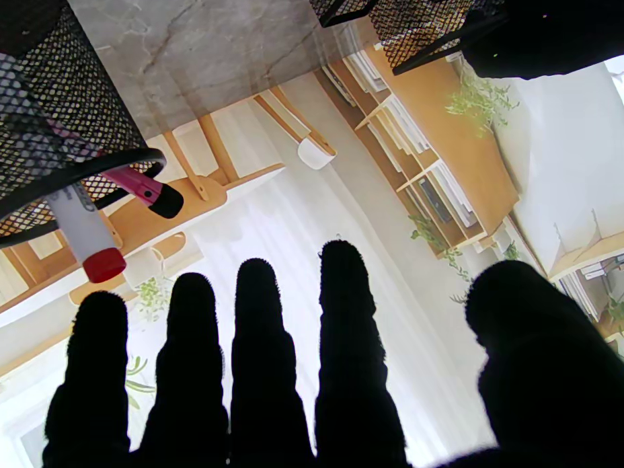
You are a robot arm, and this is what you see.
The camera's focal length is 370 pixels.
Operator: Is the point at <57, 370> farther from the camera than the point at <29, 14>?
Robot: yes
Operator: Locate a red cap and estimate the distance from the camera (cm).
Robot: <103, 265>, 12.1 centimetres
Operator: Judge whether the point at <115, 37> lies more than 30 centimetres away from the camera.
Robot: no
